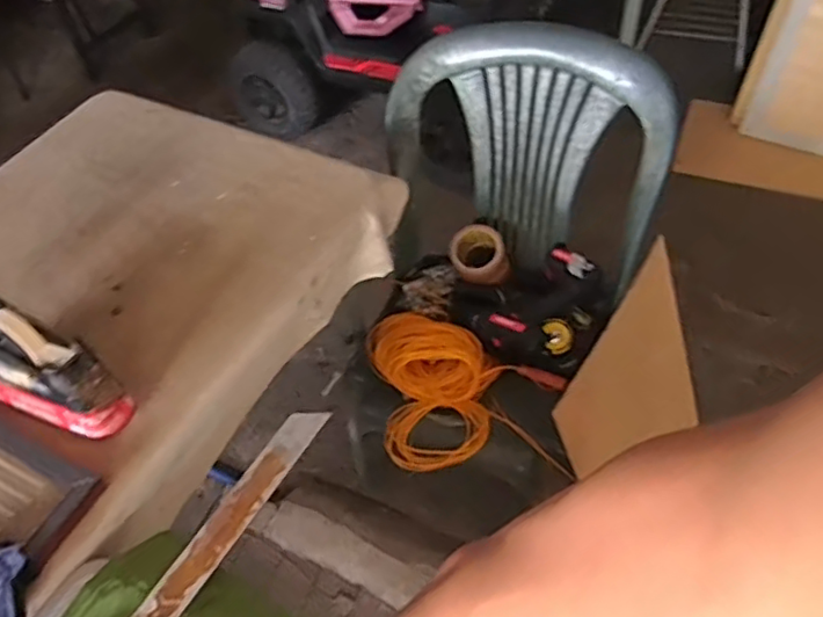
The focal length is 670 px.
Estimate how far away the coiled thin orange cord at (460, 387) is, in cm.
113.1
